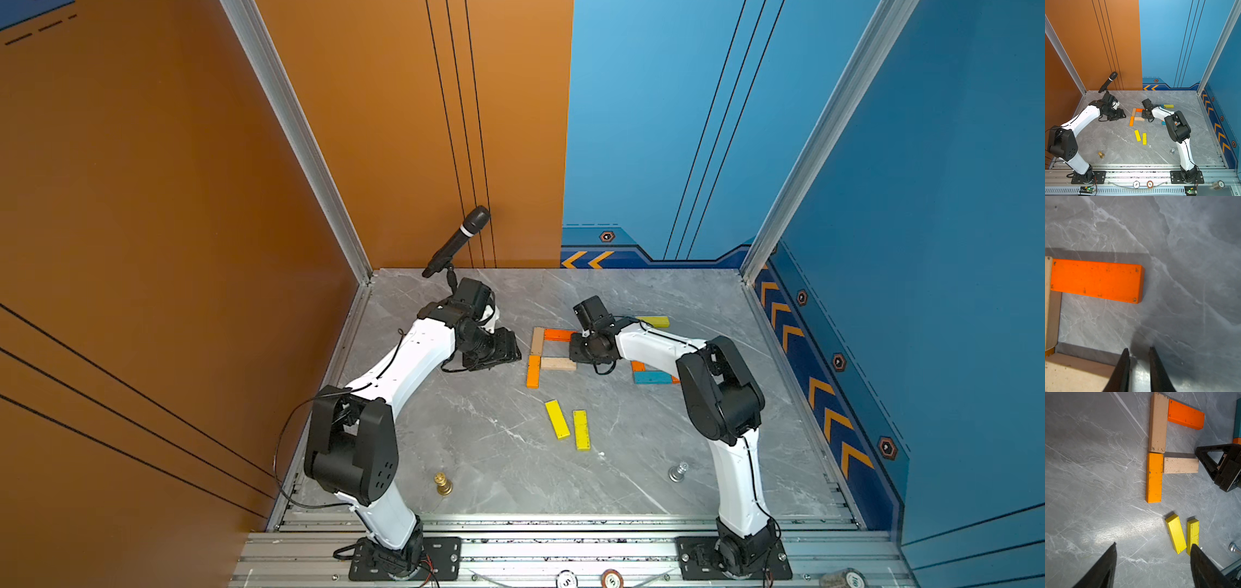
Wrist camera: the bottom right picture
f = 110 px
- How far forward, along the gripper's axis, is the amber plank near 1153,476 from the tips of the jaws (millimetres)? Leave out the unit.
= 129
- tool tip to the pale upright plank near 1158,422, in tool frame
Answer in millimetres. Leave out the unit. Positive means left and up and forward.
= -6, +97, +156
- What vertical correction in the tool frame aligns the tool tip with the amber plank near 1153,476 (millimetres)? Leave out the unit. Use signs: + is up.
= +14
